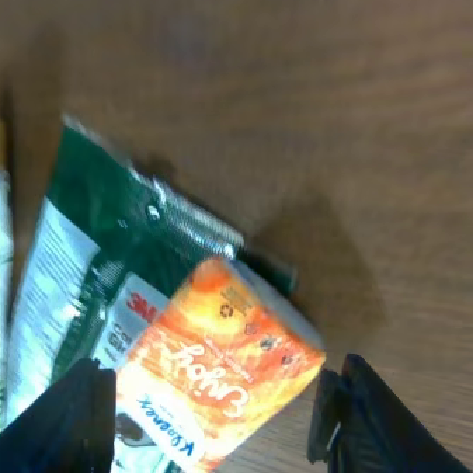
Sideways move to line up with the green packet @ <125, 235>, please. Answer in centimetres. Round it.
3 cm left
How far would the fingers have to move in a straight line to touch the orange packet @ <225, 358> in centimetres? Round it.
6 cm
How far off is the green packet @ <125, 235> from whoever took this picture in centimetres? Round it.
21 cm
